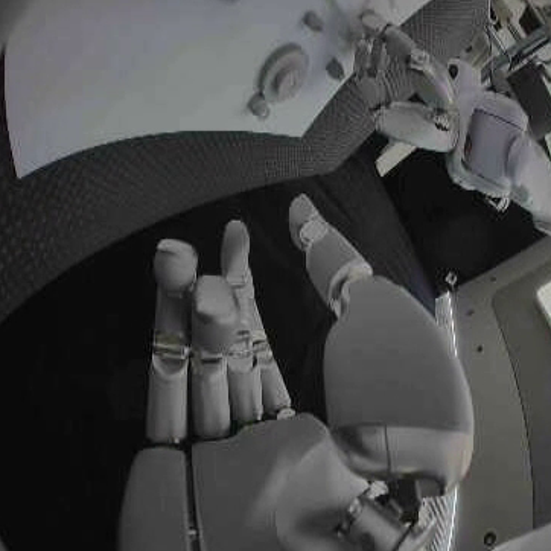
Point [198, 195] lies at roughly 30.4 centimeters from the camera.
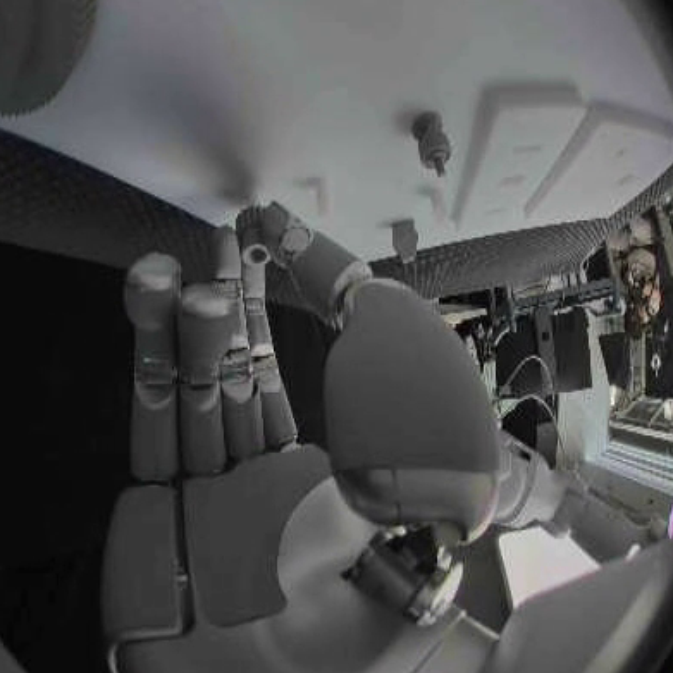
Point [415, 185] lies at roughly 12.6 centimeters from the camera.
